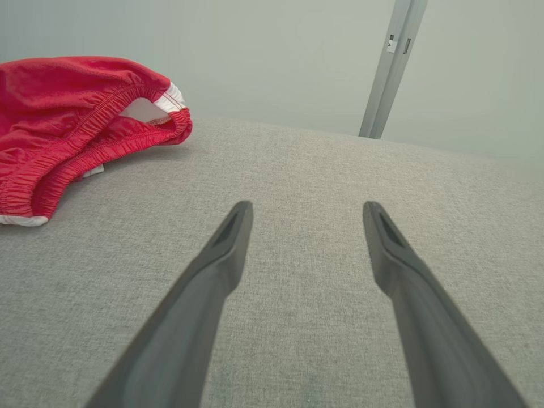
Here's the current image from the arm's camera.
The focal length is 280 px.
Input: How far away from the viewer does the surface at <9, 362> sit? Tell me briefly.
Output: About 16.0 cm.
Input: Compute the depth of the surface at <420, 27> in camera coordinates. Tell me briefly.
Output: About 58.5 cm.
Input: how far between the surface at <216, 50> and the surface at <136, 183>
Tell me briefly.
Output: approx 51.1 cm
